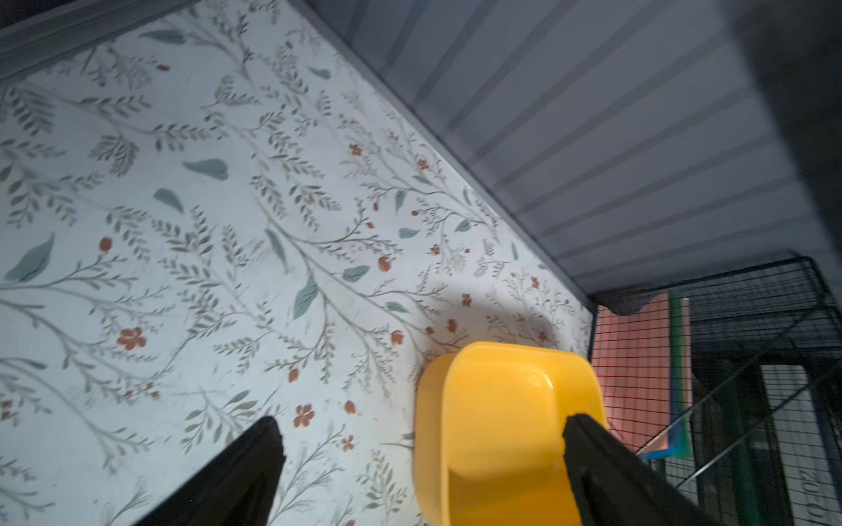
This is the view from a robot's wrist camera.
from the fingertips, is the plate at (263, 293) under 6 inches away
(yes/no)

I'd need a view that shows the plate, and this one doesn't.

